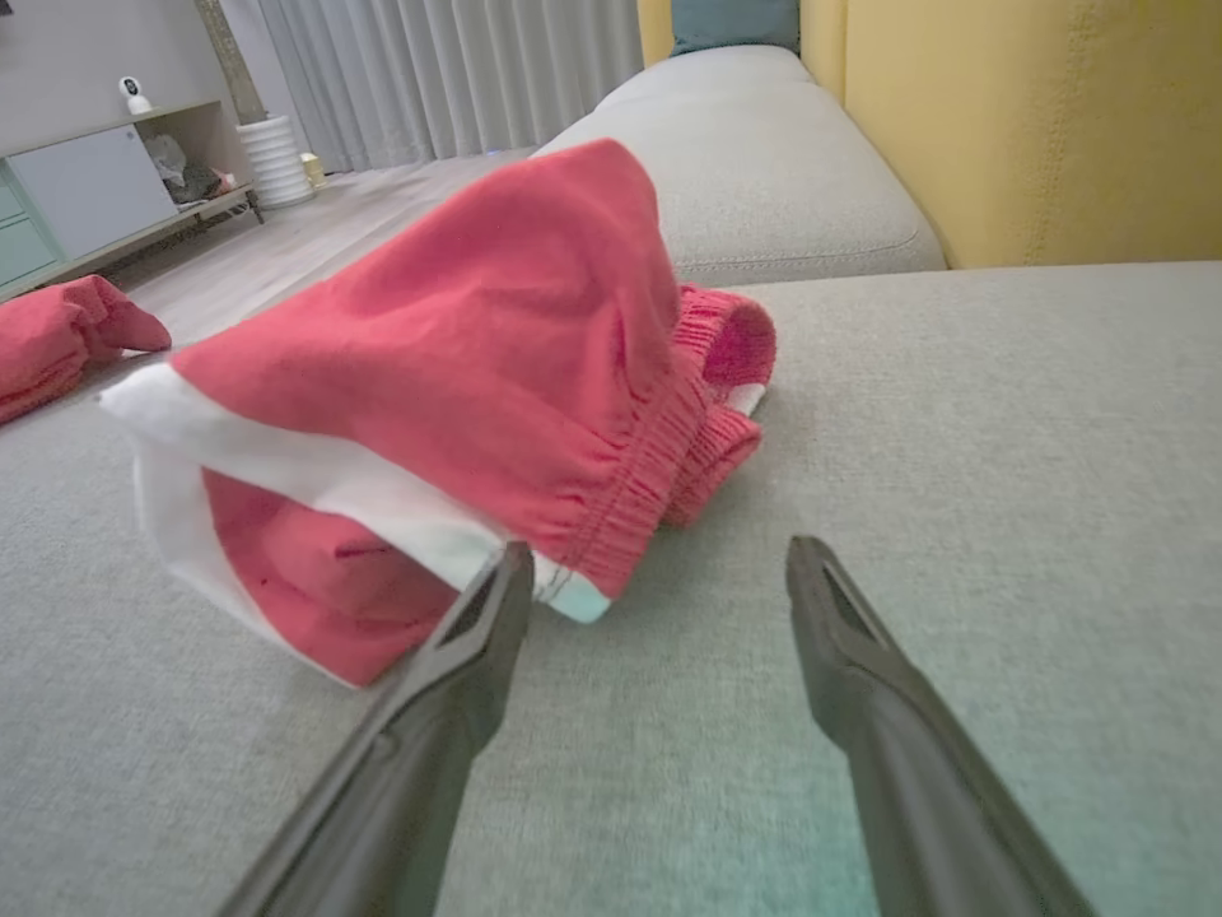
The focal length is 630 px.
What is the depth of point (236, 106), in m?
2.877
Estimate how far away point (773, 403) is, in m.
0.247
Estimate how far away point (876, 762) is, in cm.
7.2
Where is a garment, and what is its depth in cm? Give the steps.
Location: (471, 343)
Edge pixels: (365, 256), (566, 616)
Size in the image = √((566 − 365)² + (616 − 256)²) = 412 px
Actual size ≈ 9.9 cm
Distance from the camera = focal length × actual size / size in the image = 630 × 9.9 / 412 = 15.1 cm
